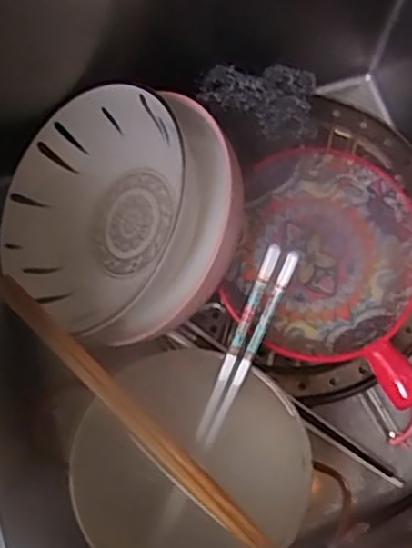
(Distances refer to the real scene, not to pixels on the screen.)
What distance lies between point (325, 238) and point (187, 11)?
0.197 metres

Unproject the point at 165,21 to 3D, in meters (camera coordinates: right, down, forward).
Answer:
(-0.029, -0.184, 0.501)

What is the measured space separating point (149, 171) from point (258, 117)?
90mm

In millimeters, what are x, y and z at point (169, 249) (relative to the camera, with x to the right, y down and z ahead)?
(-26, -17, 484)

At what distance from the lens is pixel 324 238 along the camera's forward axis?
0.520m

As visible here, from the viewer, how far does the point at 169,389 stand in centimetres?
44.9

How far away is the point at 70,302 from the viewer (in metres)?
0.506

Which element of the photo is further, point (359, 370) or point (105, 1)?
point (359, 370)

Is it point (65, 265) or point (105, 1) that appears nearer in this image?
point (105, 1)

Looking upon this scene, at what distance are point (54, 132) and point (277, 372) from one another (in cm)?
25.1

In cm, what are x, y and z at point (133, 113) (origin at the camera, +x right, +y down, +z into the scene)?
(-5.2, -11.5, 48.9)

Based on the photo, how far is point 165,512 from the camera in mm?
451

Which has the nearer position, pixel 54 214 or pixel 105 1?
pixel 105 1

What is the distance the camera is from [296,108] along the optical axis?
49.9 cm

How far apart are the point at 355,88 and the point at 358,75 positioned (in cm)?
1.5

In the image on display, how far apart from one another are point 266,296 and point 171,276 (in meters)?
0.082

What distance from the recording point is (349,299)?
513 mm

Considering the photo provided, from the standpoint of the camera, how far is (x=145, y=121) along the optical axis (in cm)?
48.7

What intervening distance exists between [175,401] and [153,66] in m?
0.246

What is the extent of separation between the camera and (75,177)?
532 mm

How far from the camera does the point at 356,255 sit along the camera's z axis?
1.699 ft
